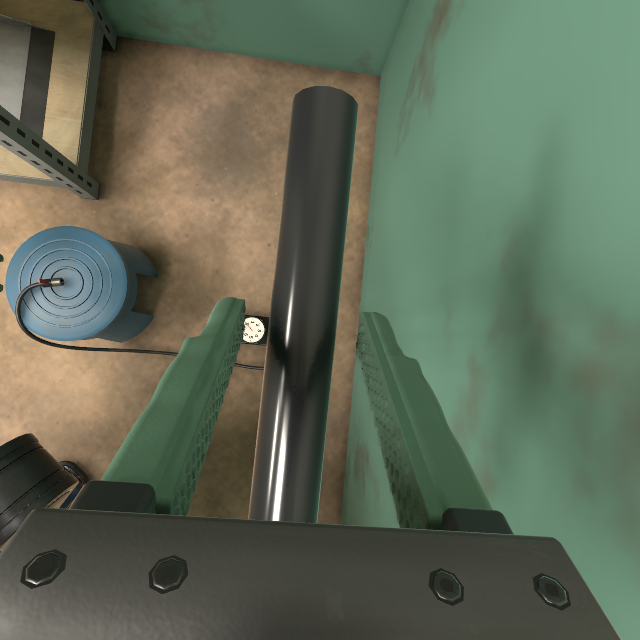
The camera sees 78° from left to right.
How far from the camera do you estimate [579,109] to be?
259 mm

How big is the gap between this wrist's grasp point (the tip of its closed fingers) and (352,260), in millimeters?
828

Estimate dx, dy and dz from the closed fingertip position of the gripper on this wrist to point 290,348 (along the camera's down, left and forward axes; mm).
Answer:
(10, 4, -20)

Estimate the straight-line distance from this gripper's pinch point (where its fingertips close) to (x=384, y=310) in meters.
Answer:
0.574

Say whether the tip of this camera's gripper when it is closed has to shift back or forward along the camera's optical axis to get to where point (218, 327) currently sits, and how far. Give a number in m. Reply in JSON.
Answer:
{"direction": "back", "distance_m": 0.033}

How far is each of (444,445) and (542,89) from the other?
32.6 cm

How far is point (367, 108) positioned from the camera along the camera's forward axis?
993 millimetres

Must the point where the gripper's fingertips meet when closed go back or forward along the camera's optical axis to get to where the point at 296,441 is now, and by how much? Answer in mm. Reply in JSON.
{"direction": "back", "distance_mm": 21}

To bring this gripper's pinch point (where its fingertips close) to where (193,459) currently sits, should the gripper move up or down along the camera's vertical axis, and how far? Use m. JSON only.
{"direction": "down", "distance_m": 0.030}

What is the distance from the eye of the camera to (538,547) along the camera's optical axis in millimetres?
61

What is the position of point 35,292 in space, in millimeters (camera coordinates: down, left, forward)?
(-53, 543, 749)

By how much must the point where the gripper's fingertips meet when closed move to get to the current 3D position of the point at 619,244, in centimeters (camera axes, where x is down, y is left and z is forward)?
(-4.3, -17.3, 4.9)

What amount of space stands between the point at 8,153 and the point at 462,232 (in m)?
0.931

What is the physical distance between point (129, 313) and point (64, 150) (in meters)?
0.373

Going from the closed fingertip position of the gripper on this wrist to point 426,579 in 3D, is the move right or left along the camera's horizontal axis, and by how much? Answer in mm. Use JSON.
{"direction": "right", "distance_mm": 22}

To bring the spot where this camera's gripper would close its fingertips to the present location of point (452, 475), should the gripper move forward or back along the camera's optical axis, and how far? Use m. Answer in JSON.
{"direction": "back", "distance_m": 0.082}

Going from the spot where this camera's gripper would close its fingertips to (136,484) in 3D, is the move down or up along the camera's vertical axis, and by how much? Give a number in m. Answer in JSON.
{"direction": "down", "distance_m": 0.028}

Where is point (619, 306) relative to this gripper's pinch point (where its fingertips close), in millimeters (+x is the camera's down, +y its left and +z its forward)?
(-9, -170, 45)

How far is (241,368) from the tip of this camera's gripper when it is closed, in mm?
807

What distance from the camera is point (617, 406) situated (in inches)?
8.19
